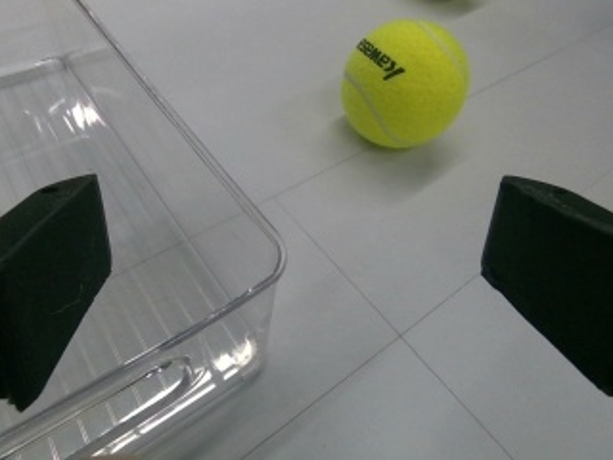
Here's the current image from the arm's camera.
From the camera's viewpoint, is pixel column 453, row 238 closer in than pixel column 351, row 37? Reply YES or NO. YES
Need depth of pixel column 198, row 91 from the camera. Tell me briefly. 263 mm or so.
Tell me the distance from the viewpoint to pixel column 271, row 156. Tell me briefly. I'd estimate 234 mm.
Find the depth of pixel column 378, row 108. Tell me briefly. Roughly 213 mm.
please estimate depth for pixel column 489, row 79
Tell me briefly. Around 308 mm.
Estimate depth: pixel column 376, row 388. Tell me briefly. 164 mm.
How long would a straight line from pixel column 378, row 108 to pixel column 351, row 37 be? Tell me briefly. It comes to 139 mm.
